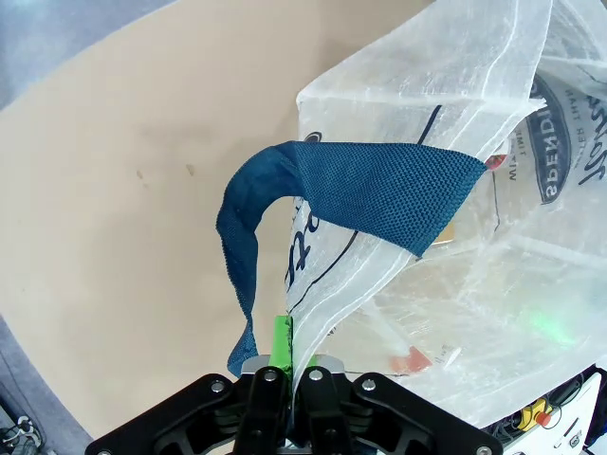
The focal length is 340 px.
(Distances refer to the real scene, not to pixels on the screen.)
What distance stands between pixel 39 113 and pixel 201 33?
8.64 inches

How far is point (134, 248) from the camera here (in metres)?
0.36

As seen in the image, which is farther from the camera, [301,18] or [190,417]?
[301,18]

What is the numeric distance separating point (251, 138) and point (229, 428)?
0.31 meters

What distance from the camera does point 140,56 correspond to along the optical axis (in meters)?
0.30

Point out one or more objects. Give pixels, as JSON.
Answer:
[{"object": "navy strap handle", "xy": [361, 191]}]

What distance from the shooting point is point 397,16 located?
32.5 cm

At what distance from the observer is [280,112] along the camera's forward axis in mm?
345

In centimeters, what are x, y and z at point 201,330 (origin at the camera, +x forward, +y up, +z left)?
(39.4, -10.4, 13.2)

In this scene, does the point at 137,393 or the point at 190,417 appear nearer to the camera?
the point at 190,417

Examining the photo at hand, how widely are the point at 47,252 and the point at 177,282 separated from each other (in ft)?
0.60

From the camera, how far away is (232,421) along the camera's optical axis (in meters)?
0.10

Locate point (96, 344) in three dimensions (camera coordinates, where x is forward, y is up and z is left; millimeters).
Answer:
(383, -133, 286)

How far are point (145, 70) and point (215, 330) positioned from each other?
1.025 ft

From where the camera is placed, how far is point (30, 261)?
1.118ft

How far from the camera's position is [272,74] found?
1.090 feet

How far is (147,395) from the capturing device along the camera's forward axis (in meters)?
0.41
